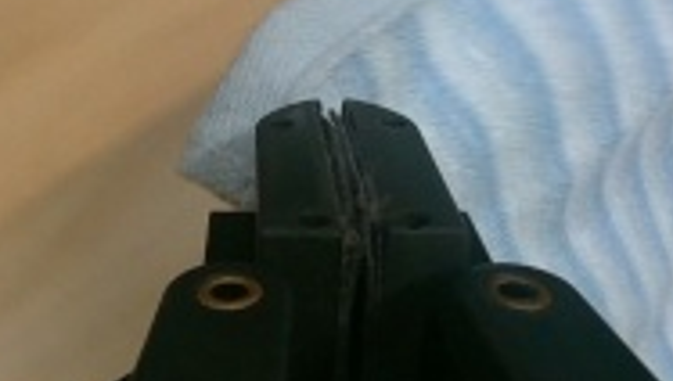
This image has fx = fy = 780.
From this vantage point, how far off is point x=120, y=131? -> 11.5 inches
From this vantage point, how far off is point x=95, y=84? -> 11.8 inches
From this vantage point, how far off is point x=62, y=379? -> 9.9 inches
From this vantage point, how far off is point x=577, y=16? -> 7.1 inches
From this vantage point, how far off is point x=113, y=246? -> 10.7 inches
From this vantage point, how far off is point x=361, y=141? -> 4.2 inches
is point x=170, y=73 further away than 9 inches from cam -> yes
